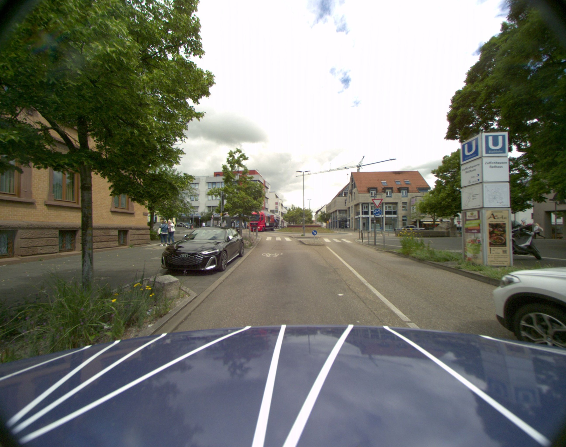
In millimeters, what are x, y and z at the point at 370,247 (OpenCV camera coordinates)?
(6474, 1614, 14885)

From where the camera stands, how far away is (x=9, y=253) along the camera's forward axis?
6.76 meters

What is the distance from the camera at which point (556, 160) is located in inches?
331

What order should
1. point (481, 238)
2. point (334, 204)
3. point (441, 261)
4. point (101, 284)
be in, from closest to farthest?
point (101, 284)
point (481, 238)
point (441, 261)
point (334, 204)

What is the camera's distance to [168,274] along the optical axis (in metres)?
6.47

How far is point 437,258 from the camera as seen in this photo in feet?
24.7

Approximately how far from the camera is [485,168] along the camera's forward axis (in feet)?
19.0

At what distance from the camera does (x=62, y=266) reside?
285 inches

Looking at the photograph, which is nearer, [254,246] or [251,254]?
[251,254]

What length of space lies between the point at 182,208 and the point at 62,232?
33.3ft

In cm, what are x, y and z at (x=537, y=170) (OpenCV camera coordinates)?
(1203, -263, 943)

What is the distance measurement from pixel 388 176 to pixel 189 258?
59225mm

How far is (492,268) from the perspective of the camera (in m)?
5.70

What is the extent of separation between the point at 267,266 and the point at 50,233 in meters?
8.54

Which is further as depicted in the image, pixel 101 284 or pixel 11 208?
pixel 11 208

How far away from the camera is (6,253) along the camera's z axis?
6.70 meters

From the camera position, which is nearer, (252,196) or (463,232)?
(463,232)

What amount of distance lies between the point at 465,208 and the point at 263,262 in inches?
297

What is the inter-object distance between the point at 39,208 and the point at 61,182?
835 centimetres

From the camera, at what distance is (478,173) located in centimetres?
593

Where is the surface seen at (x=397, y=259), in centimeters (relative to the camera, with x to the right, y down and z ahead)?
(526, 158, 917)

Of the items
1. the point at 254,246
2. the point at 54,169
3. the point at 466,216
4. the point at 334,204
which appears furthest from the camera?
the point at 334,204

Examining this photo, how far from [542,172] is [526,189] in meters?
1.00
